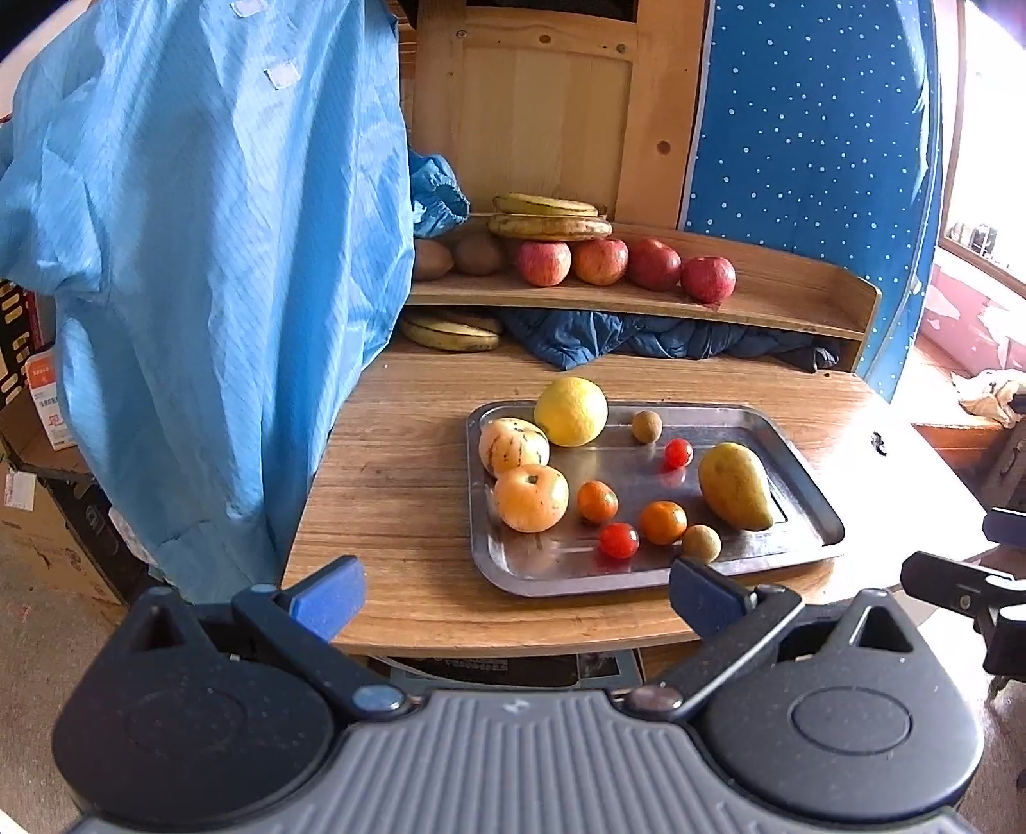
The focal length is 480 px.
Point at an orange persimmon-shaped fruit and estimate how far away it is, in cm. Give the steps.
Position in the image: (531, 498)
Opposite edges: (495, 509), (568, 488)
Apparent size = sqrt((568 - 495)^2 + (509 - 488)^2) = 76 px
True size ≈ 4.8 cm
Distance = focal length * true size / apparent size = 480 * 4.8 / 76 = 30.3 cm
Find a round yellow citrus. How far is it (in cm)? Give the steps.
Position in the image: (571, 411)
Opposite edges: (550, 383), (594, 439)
Apparent size = sqrt((594 - 550)^2 + (439 - 383)^2) = 71 px
True size ≈ 5.5 cm
Distance = focal length * true size / apparent size = 480 * 5.5 / 71 = 37.2 cm
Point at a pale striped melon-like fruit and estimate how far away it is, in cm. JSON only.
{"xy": [513, 446], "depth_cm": 31.8}
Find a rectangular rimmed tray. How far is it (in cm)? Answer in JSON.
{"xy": [810, 491], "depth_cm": 35.1}
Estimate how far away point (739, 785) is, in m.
0.042
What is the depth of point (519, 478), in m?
0.298
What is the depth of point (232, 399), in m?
0.281
